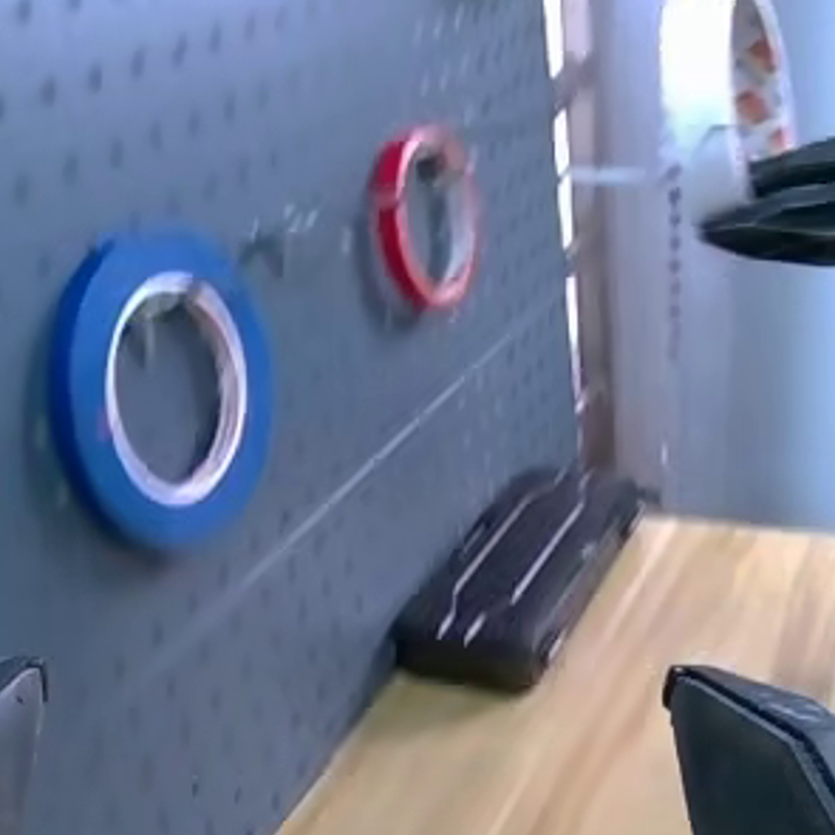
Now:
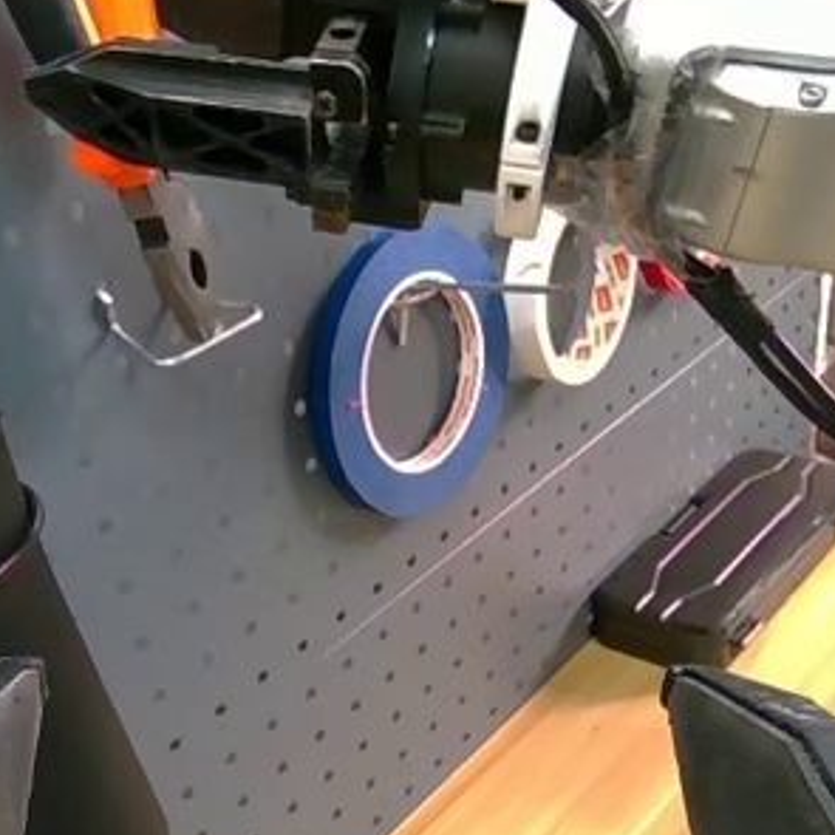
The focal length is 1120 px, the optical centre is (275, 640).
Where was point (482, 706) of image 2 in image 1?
[291, 755]
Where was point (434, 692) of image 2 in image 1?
[236, 744]
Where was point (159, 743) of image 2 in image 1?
out of view
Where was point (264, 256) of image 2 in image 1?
out of view
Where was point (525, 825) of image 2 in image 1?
out of view
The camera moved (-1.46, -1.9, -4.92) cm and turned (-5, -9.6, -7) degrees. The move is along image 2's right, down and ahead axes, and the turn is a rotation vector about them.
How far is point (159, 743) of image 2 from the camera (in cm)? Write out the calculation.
Match in image 1: out of view, so can't triangulate
Depth: about 42.6 cm
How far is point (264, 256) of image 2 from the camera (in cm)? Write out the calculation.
Match in image 1: out of view, so can't triangulate
Depth: about 39.5 cm
